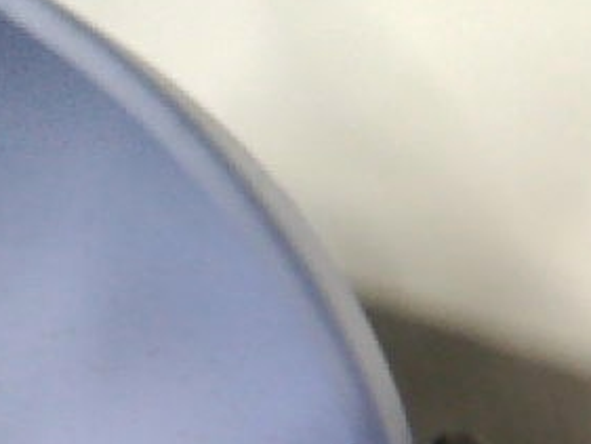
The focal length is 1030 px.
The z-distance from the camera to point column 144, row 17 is 47.4 centimetres.
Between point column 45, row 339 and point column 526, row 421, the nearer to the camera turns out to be point column 45, row 339.
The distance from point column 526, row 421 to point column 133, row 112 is 34.7 centimetres.
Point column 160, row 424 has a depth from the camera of 14.4 centimetres.
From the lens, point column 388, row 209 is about 48.2 centimetres away.
